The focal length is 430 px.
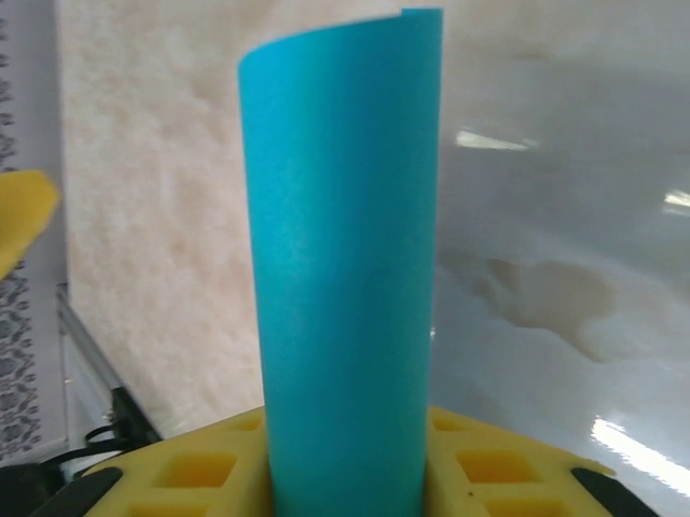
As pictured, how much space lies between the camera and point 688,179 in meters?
0.109

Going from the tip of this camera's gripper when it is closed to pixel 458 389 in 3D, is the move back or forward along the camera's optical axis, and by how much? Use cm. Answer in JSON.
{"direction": "forward", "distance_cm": 7.1}

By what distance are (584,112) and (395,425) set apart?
0.111m

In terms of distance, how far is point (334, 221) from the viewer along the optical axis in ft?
0.170

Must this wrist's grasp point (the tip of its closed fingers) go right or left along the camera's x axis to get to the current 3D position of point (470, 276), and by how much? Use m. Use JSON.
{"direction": "right", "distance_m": 0.045}

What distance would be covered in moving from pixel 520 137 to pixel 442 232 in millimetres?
42

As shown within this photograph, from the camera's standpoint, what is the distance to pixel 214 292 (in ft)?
0.913

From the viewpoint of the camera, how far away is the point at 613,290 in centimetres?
12.4

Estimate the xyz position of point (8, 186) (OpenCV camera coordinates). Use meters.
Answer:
(-0.149, -0.034, 0.185)

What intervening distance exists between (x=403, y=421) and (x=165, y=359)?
33.2cm

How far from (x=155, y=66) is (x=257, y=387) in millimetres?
225

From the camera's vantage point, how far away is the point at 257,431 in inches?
3.01

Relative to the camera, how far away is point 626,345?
124 mm

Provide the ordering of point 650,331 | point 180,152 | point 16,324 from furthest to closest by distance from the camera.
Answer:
point 16,324 > point 180,152 > point 650,331

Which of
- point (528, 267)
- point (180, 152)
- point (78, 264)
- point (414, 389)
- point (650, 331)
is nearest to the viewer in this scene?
point (414, 389)

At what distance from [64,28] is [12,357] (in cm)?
41.2

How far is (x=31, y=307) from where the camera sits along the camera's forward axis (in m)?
0.537

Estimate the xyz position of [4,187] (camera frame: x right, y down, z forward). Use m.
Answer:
(-0.150, -0.033, 0.185)

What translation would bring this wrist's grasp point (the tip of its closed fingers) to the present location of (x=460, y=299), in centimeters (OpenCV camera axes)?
(4.2, -2.2, 6.5)

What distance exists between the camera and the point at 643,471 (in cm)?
12.6

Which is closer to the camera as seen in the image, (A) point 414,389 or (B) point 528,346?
(A) point 414,389

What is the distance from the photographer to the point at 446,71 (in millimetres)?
148

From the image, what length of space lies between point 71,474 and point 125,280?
162 millimetres

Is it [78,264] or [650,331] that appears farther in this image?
[78,264]

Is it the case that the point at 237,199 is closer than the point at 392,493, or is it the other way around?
the point at 392,493

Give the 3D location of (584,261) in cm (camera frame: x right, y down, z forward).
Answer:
(7.3, -0.1, 12.8)

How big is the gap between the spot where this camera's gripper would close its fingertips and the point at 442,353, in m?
0.083
